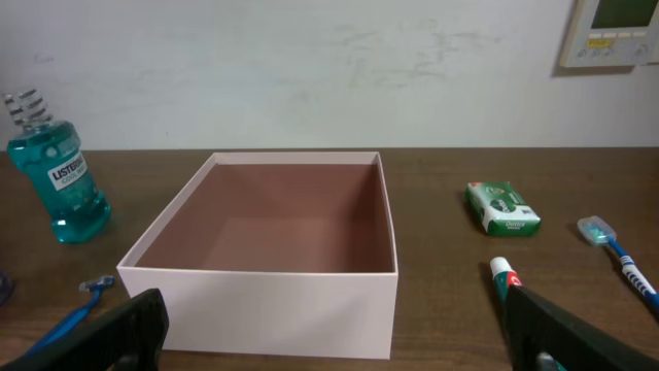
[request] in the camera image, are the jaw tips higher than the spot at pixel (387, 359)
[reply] yes
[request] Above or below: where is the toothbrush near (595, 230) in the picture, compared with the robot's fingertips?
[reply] above
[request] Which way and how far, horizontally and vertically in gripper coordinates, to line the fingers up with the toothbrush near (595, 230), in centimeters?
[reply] 30.0 centimeters right / 12.9 centimeters down
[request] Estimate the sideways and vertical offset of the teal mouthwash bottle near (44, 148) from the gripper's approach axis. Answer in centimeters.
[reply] 30.4 centimeters left / 4.2 centimeters down
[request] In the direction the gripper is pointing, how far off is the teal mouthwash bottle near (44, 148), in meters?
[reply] ~0.265 meters
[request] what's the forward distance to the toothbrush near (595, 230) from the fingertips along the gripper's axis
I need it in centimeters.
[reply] ~24.6 centimeters
